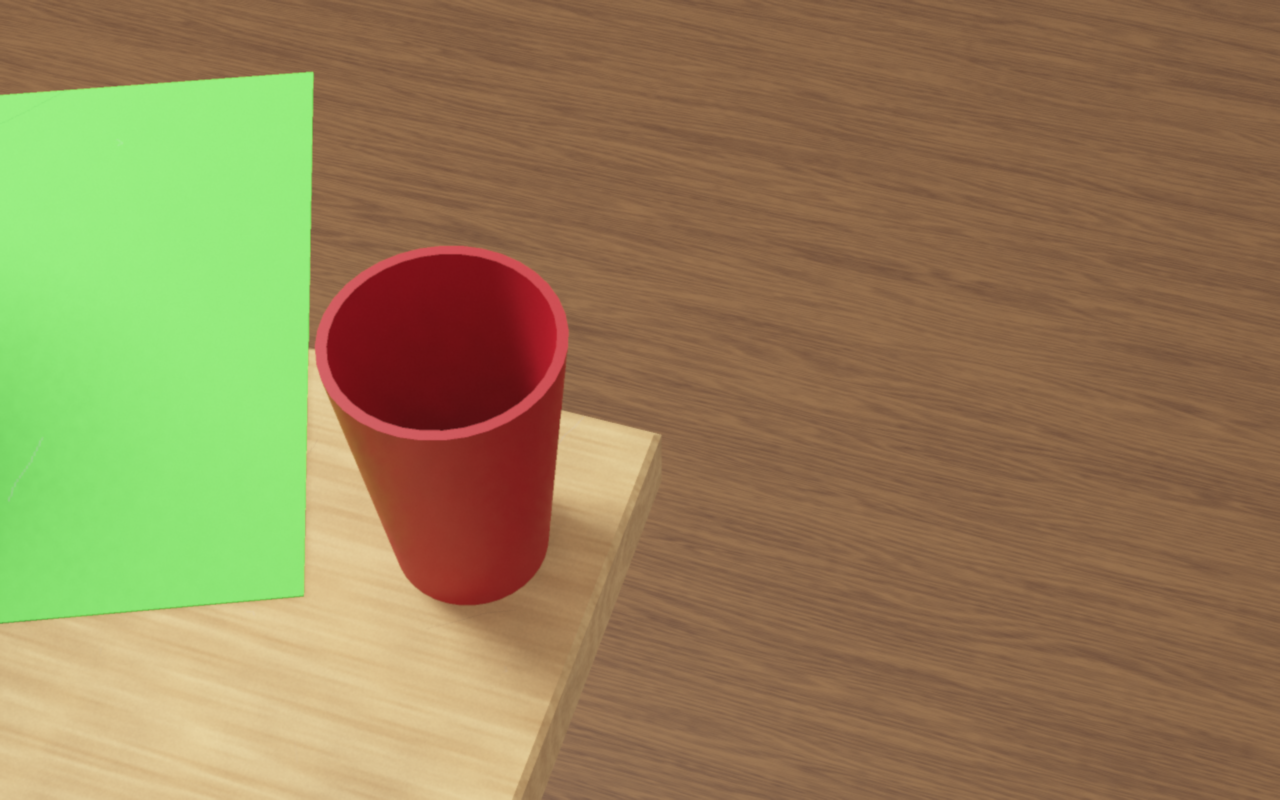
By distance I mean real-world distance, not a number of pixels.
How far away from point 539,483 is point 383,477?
45 millimetres

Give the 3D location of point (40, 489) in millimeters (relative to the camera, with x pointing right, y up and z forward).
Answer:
(-187, -28, 568)

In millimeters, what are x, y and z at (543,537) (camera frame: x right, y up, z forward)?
(-28, -41, 536)

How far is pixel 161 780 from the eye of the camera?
50.7 cm

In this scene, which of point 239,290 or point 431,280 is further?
point 239,290

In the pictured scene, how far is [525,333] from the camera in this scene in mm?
509

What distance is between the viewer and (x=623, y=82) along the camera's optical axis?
1.615m

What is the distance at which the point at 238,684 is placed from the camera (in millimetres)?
525

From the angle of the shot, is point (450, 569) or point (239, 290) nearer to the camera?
point (450, 569)

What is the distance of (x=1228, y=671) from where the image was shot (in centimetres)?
124.4

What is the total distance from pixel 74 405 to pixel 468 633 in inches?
6.20

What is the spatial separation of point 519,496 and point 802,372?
3.039ft

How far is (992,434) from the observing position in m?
1.371

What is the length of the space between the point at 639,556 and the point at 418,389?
787mm

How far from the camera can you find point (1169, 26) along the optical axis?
65.08 inches

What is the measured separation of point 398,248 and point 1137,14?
0.713 meters

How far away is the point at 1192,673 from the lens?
4.080ft

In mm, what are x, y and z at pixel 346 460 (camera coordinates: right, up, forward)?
(-93, -19, 574)

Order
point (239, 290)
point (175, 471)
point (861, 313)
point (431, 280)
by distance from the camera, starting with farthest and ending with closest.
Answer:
1. point (861, 313)
2. point (239, 290)
3. point (175, 471)
4. point (431, 280)

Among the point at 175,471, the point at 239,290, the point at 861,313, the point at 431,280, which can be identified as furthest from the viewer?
the point at 861,313

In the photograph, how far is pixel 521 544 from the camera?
522 mm

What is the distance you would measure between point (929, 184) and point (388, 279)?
3.580 ft
